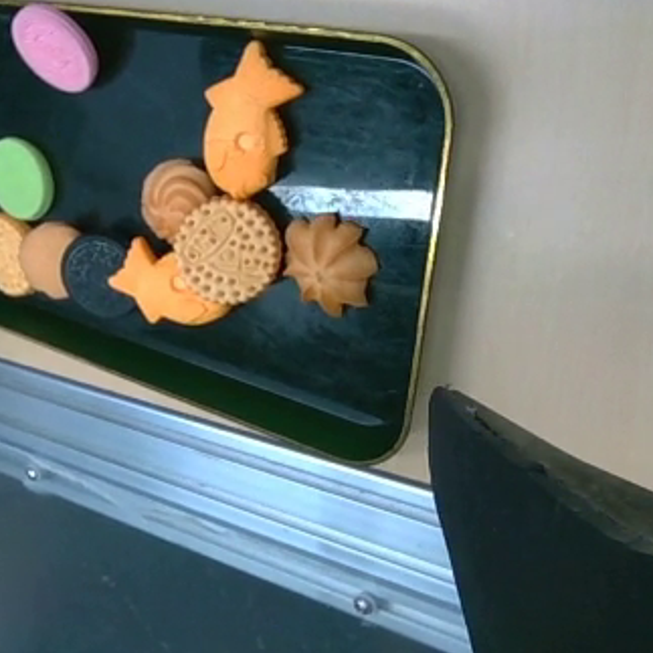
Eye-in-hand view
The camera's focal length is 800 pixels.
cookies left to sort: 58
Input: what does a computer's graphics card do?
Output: it handles the work of drawing images and video for the screen.
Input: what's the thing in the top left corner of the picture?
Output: a pink oval piece, like a cookie
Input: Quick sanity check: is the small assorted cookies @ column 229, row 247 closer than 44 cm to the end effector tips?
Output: yes
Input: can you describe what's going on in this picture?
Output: a dark tray with a gold rim holds a bunch of cookie-like pieces in different shapes and colors, including orange fish, brown swirls and pink and green ovals. it sits on a pale surface next to a metal rail, and a dark gripper finger pokes in at the bottom right.
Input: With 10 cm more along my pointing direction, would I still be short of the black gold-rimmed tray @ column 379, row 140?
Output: yes
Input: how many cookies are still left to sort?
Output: 58 cookies
